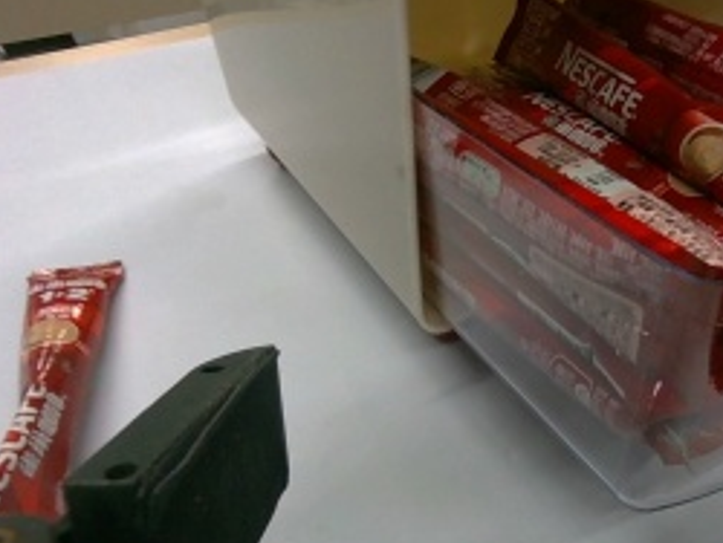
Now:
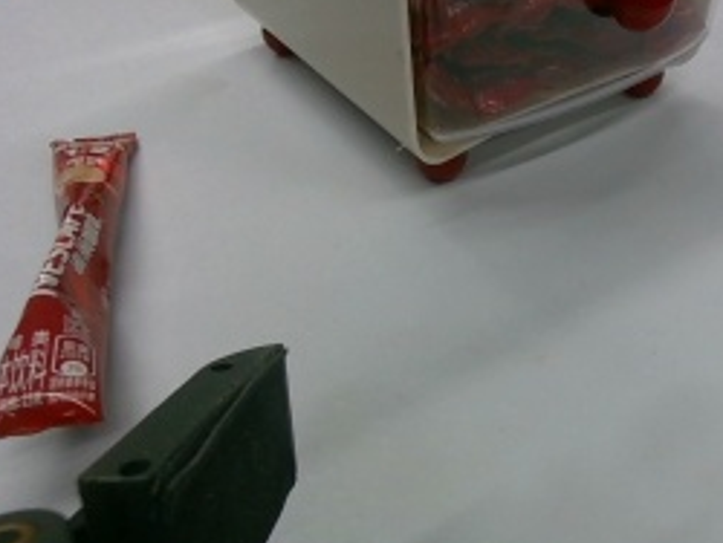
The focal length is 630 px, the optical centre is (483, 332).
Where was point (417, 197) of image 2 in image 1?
[417, 354]
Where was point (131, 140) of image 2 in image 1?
[116, 270]
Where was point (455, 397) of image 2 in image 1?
out of view
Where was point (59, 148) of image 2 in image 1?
[35, 289]
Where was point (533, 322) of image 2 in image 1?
[545, 534]
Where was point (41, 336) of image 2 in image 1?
out of view
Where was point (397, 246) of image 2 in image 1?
[395, 422]
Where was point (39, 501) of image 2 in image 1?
out of view
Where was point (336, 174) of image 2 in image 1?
[333, 321]
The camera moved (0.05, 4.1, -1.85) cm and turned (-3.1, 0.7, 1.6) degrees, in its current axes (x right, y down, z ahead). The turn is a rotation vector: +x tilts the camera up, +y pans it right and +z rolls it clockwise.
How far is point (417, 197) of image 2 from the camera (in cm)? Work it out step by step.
Match in image 1: (417, 354)
Lens distortion: small
Corrected for the turn = (417, 354) rotated by (3.1, -0.7, -1.6) degrees = (409, 322)
Parallax in y = 322 - 197 = 125 px
Pixels from centre = 322 - 332 = -10 px
Depth = (focal length * move down - pixels from centre * move ahead) / parallax = (630 * 4.1 - (-10) * (-1.85)) / 125 = (2583 - 18.5) / 125 = 2564.5 / 125 = 20.5 cm
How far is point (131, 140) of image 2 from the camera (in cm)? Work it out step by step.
Match in image 1: (116, 270)
Lens distortion: small
Corrected for the turn = (116, 270) rotated by (3.1, -0.7, -1.6) degrees = (101, 245)
Parallax in y = 245 - 140 = 105 px
Pixels from centre = 245 - 332 = -87 px
Depth = (focal length * move down - pixels from centre * move ahead) / parallax = (630 * 4.1 - (-87) * (-1.85)) / 105 = (2583 - 160.95) / 105 = 2422.05 / 105 = 23.1 cm
